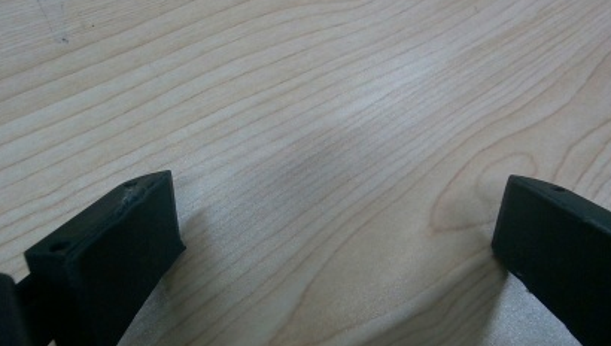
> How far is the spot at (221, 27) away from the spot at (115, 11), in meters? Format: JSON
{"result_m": 0.048}
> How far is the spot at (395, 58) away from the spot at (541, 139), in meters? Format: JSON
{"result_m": 0.059}
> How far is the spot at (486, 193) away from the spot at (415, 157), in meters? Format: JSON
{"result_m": 0.025}
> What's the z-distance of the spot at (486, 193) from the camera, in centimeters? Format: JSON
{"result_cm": 10.3}
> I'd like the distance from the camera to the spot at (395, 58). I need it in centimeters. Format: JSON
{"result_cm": 12.7}
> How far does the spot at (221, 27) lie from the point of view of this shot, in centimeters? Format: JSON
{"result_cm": 13.4}
